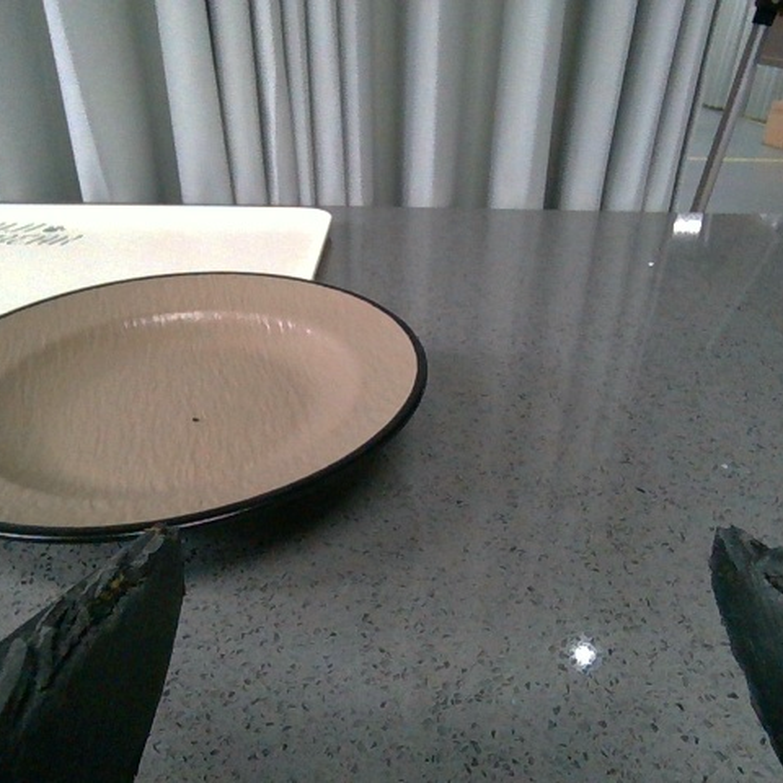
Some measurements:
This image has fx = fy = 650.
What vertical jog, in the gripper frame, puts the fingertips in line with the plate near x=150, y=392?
Down 8.5 cm.
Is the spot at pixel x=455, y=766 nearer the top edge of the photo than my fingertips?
No.
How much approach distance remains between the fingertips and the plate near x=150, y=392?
19.9 cm.
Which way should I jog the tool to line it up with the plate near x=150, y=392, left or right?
Left.
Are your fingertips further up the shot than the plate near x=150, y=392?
No.
